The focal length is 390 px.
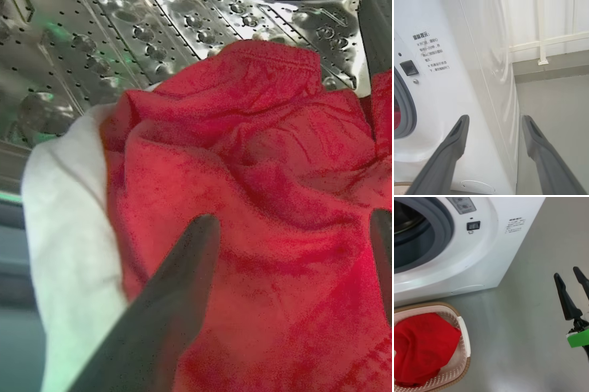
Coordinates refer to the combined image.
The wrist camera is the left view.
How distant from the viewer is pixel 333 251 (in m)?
0.14

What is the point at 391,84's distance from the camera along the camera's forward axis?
0.746ft

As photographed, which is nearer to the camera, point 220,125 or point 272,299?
point 272,299

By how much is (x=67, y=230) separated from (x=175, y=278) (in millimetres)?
61

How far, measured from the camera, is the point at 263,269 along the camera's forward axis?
14.0 centimetres

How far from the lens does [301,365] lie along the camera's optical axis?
5.15 inches

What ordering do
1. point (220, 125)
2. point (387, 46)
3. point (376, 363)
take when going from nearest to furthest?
point (376, 363)
point (220, 125)
point (387, 46)

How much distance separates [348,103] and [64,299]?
16.8cm

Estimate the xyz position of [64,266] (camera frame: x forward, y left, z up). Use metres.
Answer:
(0.130, 0.037, -0.020)

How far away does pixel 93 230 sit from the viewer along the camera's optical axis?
135 millimetres

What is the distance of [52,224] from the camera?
13.8 centimetres

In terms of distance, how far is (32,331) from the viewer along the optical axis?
0.13 metres

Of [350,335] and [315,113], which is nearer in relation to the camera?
[350,335]

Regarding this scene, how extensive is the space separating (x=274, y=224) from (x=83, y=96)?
0.18m

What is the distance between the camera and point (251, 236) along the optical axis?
143mm

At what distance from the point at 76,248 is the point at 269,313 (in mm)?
64

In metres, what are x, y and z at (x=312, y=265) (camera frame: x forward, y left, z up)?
(0.138, -0.041, -0.026)
